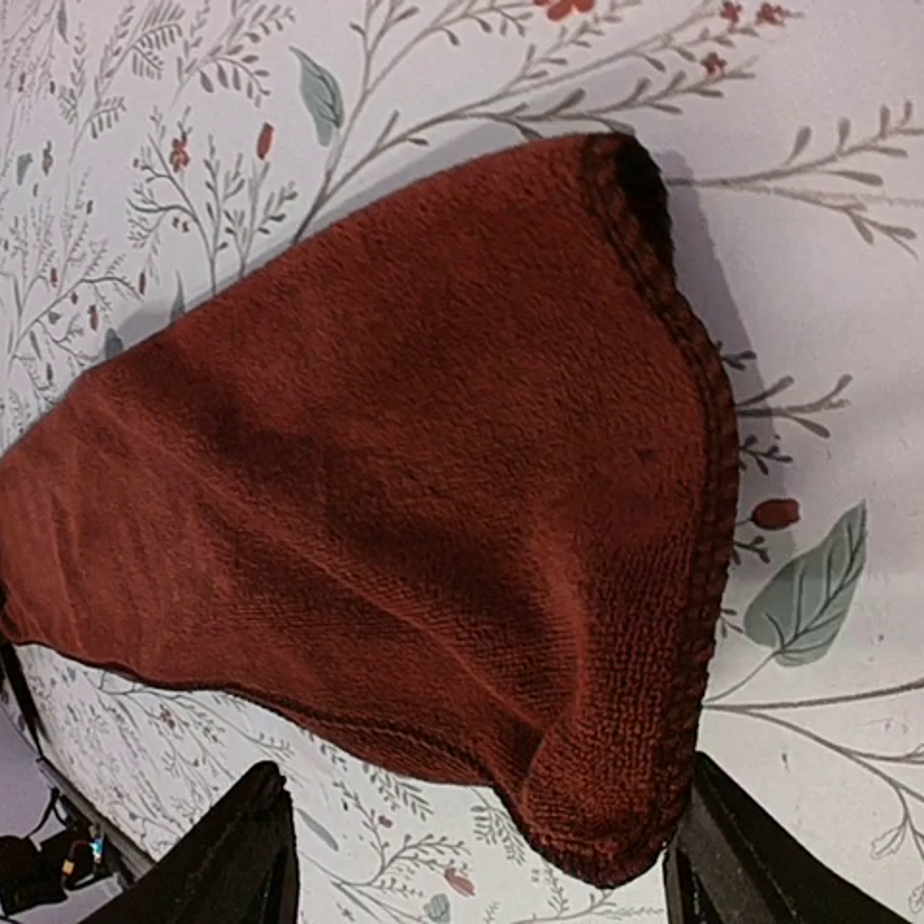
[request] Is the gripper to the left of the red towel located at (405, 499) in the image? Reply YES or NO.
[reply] NO
